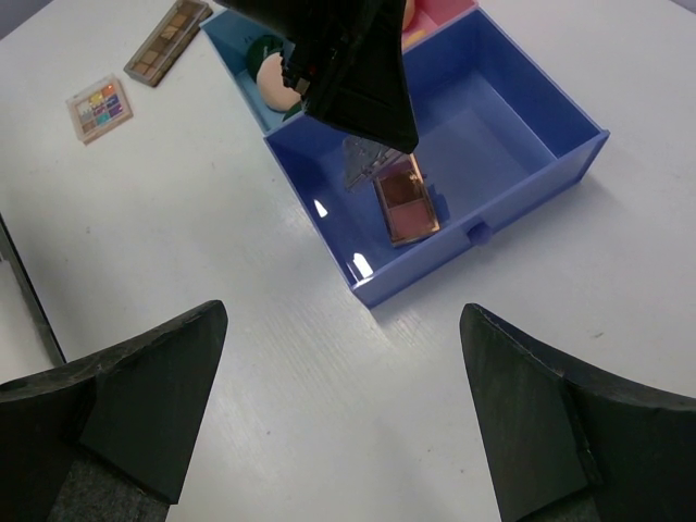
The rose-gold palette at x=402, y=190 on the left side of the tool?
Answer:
No
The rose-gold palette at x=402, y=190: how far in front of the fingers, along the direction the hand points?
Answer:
Approximately 22.4 cm.
